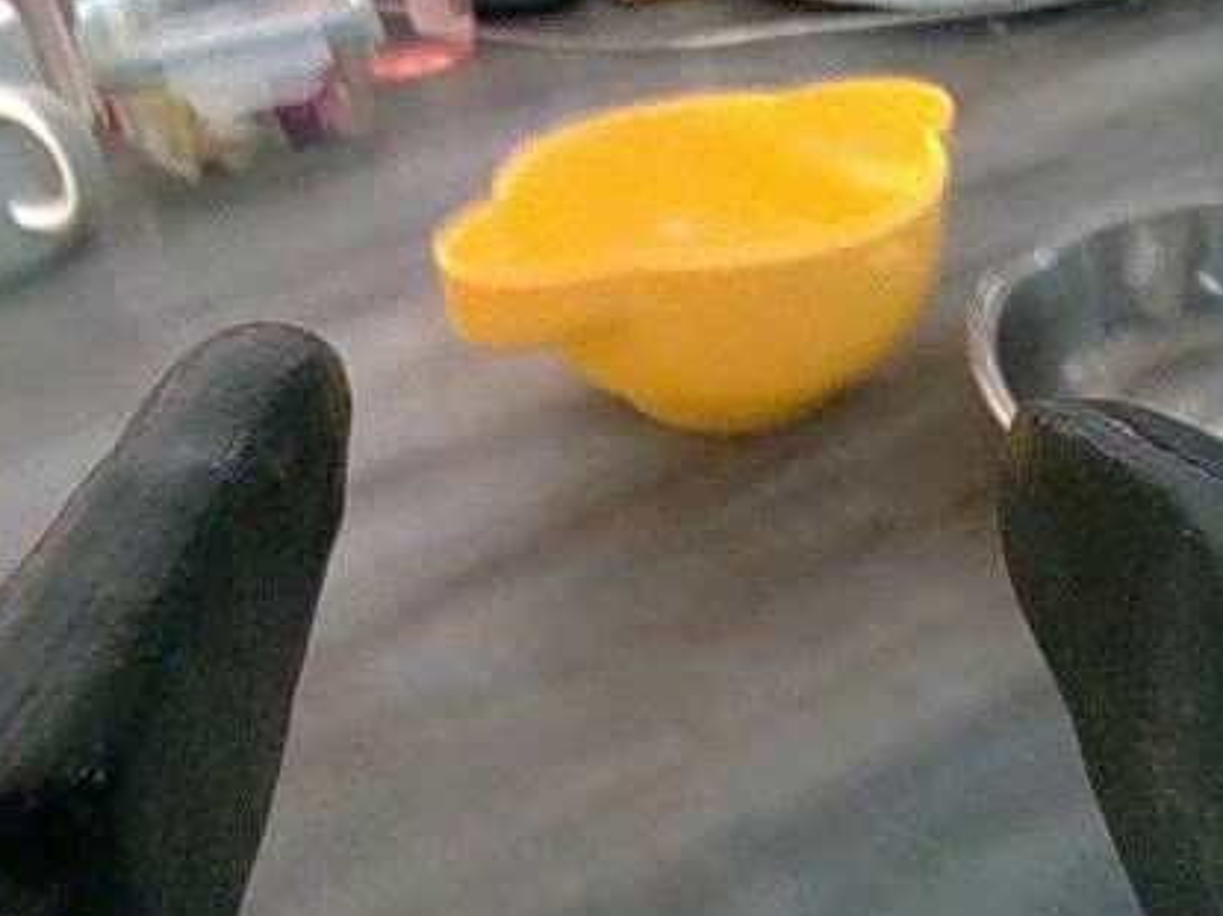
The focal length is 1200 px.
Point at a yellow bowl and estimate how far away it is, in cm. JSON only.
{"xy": [623, 210], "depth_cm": 31.4}
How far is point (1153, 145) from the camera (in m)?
0.403
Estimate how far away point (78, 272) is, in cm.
42.1
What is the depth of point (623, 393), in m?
0.272
